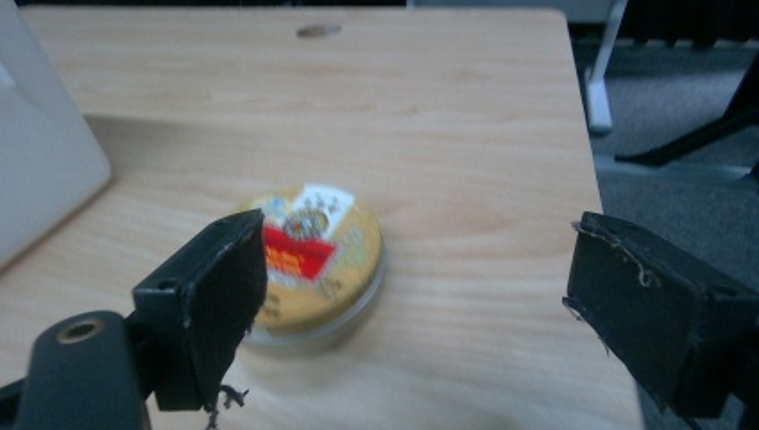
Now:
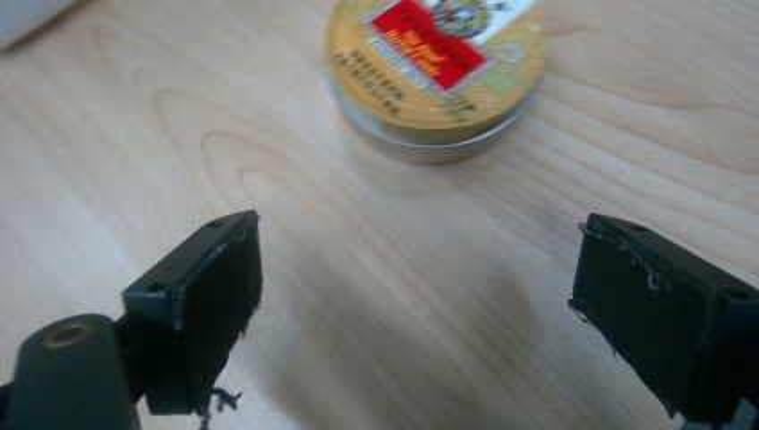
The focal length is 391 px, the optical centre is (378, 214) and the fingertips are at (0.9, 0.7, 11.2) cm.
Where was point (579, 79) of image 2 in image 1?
[415, 236]
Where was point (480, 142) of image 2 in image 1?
[363, 310]
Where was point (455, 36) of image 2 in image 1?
[307, 240]
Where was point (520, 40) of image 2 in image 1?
[356, 225]
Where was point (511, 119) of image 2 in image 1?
[375, 282]
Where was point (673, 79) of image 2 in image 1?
[477, 213]
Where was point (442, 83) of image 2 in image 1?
[308, 277]
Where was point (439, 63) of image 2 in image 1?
[301, 263]
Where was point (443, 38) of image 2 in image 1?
[298, 244]
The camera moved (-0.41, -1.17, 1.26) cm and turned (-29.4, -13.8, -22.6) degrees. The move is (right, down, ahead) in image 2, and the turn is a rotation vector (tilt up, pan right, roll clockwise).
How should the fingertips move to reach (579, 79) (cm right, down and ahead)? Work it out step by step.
Same point in image 1: (415, 236)
Lens distortion: small
With the camera's turn undone = (415, 236) rotated by (29.4, 13.8, 22.6) degrees = (553, 59)
Parallax in x = 553 - 579 = -26 px
Pixels from centre = 553 - 378 = 175 px
Depth = (focal length × move right - pixels from centre × move ahead) / parallax = (391 × (-0.41) - 175 × 1.26) / (-26) = (-160.31 - 220.5) / (-26) = -380.81 / (-26) = 14.6 cm
Right of the camera = (x - centre x) × depth / focal length = (579 - 378) × 14.6 / 391 = 7.5 cm
Down from the camera = (y - centre y) × depth / focal length = (79 - 214) × 14.6 / 391 = -5.0 cm
Offset = (right, down, depth) - fingertips = (7.5, -5.0, 14.6) - (0.9, 0.7, 11.2) = (6.6, -5.7, 3.4) cm
Would closing now pinch that exact spot? no
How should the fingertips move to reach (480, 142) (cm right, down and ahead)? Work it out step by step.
Same point in image 1: (363, 310)
Lens distortion: small
With the camera's turn undone = (363, 310) rotated by (29.4, 13.8, 22.6) degrees = (462, 115)
Parallax in y = 115 - 142 = -27 px
Pixels from centre = 115 - 214 = -99 px
Depth = (focal length × move down - pixels from centre × move ahead) / parallax = (391 × (-1.17) - (-99) × 1.26) / (-27) = (-457.47 - (-124.74)) / (-27) = -332.73 / (-27) = 12.3 cm
Right of the camera = (x - centre x) × depth / focal length = (480 - 378) × 12.3 / 391 = 3.2 cm
Down from the camera = (y - centre y) × depth / focal length = (142 - 214) × 12.3 / 391 = -2.3 cm
Offset = (right, down, depth) - fingertips = (3.2, -2.3, 12.3) - (0.9, 0.7, 11.2) = (2.3, -3.0, 1.1) cm
Would closing now pinch that exact spot? no
